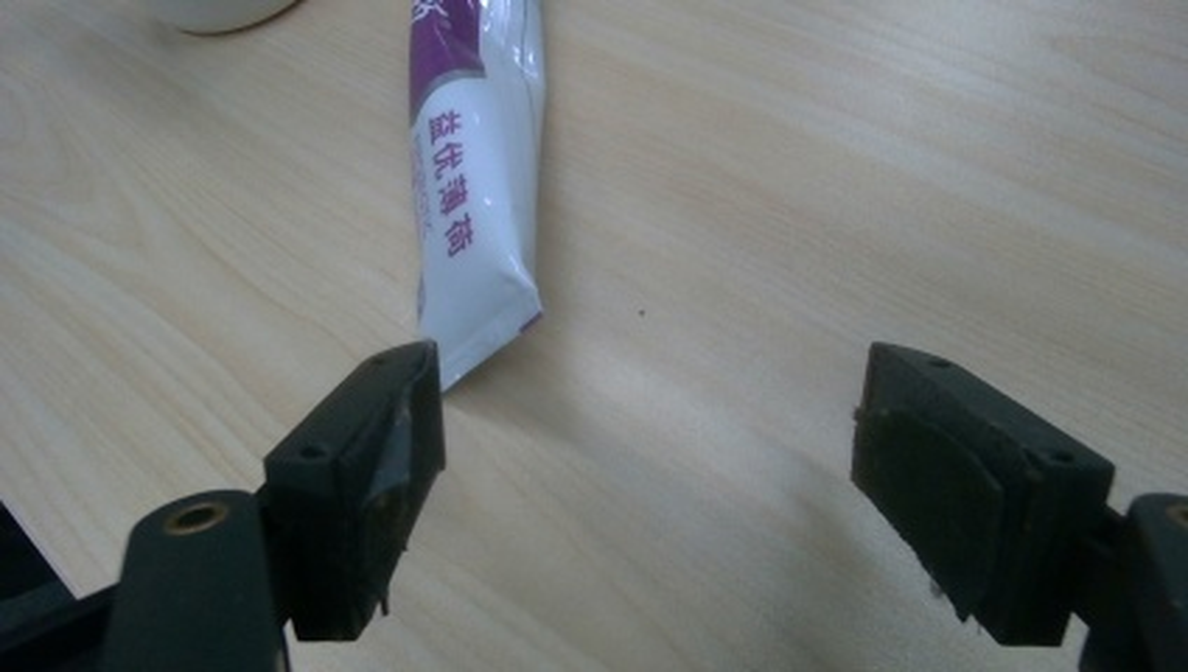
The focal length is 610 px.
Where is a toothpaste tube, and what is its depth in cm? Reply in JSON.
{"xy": [477, 60], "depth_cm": 15.3}
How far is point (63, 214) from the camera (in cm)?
18.7
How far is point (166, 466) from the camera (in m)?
0.14
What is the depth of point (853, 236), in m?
0.15
